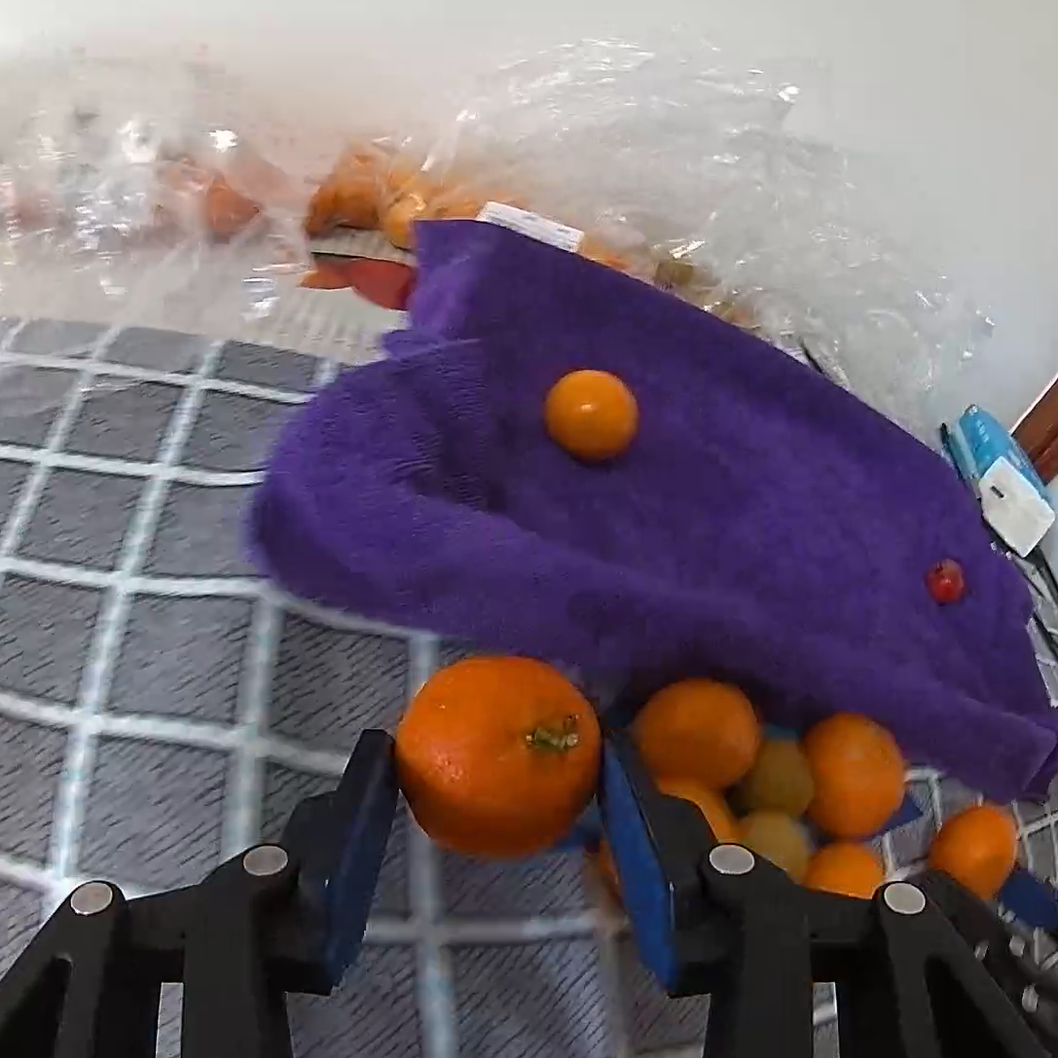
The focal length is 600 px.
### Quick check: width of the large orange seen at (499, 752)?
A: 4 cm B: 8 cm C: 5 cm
A

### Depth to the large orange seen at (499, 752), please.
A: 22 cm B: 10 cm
B

